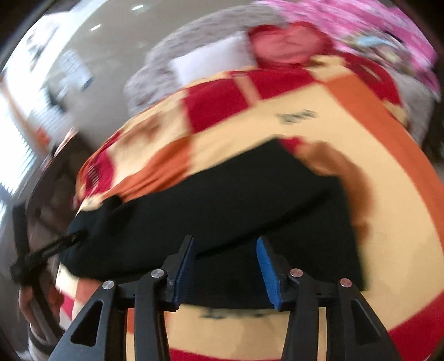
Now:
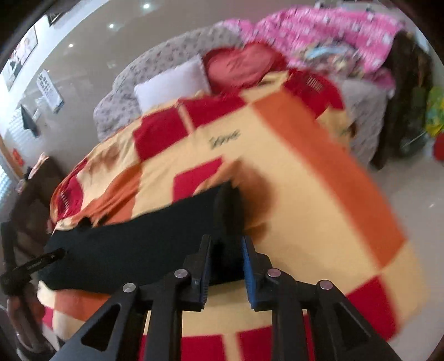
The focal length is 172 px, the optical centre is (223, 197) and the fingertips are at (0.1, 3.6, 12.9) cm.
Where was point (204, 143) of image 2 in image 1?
[271, 118]
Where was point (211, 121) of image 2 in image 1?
[278, 95]
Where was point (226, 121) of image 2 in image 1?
[294, 97]
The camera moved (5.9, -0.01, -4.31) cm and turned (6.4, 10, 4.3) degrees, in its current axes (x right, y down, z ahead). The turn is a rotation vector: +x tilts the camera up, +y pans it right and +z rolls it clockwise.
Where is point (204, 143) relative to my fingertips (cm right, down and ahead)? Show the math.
Same point in image 1: (271, 118)
Lens distortion: too large to triangulate
Depth by eye ~ 31.0 cm
Right of the camera ~ -3.6 cm
Down from the camera ~ -10.1 cm
Offset = (right, down, depth) - fingertips = (-3.6, -10.1, 31.0) - (0.1, 3.6, 12.9) = (-3.7, -13.7, 18.1) cm
Between the fingers? no
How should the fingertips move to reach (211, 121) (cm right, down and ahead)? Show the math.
Same point in image 1: (278, 95)
Lens distortion: too large to triangulate
Depth by eye ~ 32.0 cm
Right of the camera ~ -2.3 cm
Down from the camera ~ -15.2 cm
Offset = (right, down, depth) - fingertips = (-2.3, -15.2, 32.0) - (0.1, 3.6, 12.9) = (-2.4, -18.8, 19.1) cm
Between the fingers? no
